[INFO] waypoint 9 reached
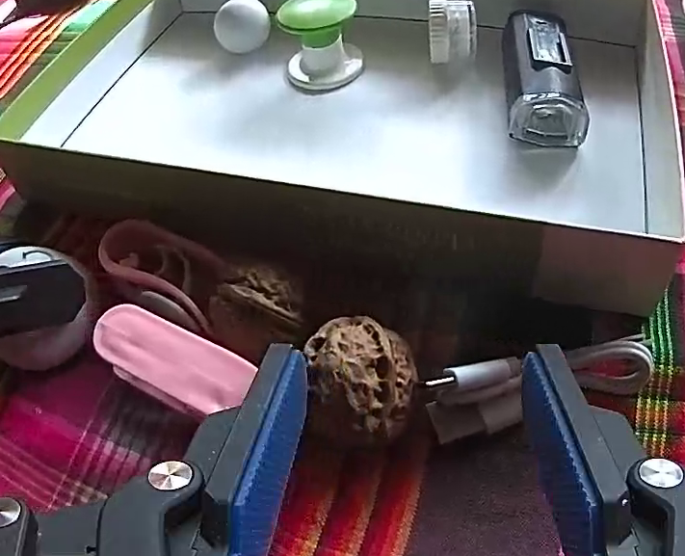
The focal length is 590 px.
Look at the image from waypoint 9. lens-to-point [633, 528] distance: 71 mm.
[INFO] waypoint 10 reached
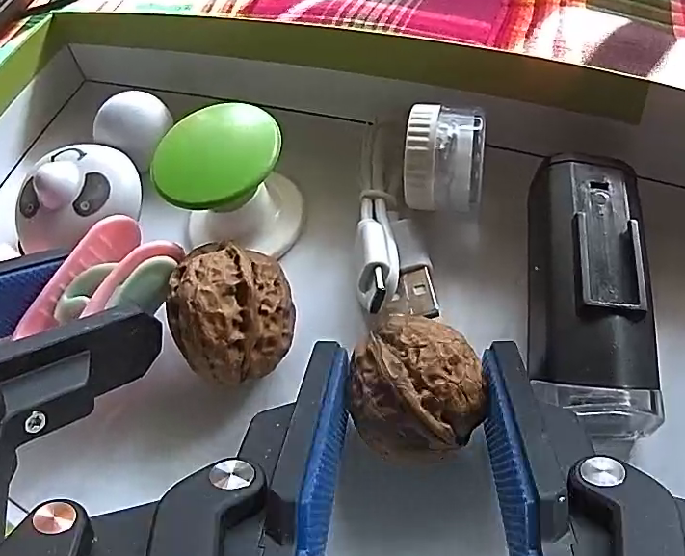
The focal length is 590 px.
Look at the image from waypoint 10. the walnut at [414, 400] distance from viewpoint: 105 mm.
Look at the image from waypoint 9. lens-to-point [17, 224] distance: 218 mm.
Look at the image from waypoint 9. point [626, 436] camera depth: 86 mm.
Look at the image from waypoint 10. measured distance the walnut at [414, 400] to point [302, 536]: 37 mm.
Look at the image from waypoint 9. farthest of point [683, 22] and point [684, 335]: Point [683, 22].
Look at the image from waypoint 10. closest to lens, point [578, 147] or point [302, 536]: Point [302, 536].
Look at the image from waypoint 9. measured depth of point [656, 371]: 145 mm.
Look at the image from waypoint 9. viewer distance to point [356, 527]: 137 mm.
